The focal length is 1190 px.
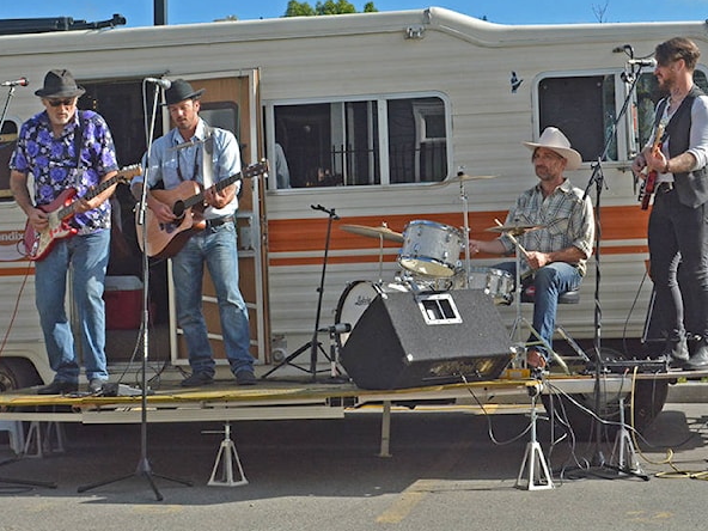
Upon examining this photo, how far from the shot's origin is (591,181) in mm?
7112

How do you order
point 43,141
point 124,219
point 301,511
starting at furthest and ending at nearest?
1. point 124,219
2. point 43,141
3. point 301,511

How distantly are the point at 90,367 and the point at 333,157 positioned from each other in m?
2.24

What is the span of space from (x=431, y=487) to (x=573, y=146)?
272 cm

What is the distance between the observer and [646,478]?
6958 mm

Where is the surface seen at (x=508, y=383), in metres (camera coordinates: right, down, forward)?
(0.89, 0.68, 6.84)

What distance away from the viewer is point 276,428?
32.3 ft

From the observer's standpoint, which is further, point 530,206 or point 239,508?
point 530,206

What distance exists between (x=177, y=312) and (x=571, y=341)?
2646 mm

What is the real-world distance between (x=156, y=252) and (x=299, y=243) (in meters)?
1.04

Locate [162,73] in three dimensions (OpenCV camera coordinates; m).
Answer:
(-1.39, -1.39, 8.56)

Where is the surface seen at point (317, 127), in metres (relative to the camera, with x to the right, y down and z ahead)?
(-0.26, -0.99, 8.47)

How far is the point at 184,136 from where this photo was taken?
786 cm

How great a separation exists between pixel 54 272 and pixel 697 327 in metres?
4.06

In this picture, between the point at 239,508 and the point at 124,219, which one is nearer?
the point at 239,508

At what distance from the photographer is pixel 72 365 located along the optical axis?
7.77m

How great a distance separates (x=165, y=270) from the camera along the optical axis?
9.18 m

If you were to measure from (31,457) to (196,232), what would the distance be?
218cm

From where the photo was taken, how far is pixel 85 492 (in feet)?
23.6

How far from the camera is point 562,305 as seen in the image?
8.20m

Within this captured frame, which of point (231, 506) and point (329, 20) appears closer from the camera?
point (231, 506)

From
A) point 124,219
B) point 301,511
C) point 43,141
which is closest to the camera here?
point 301,511

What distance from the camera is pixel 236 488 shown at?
716 centimetres
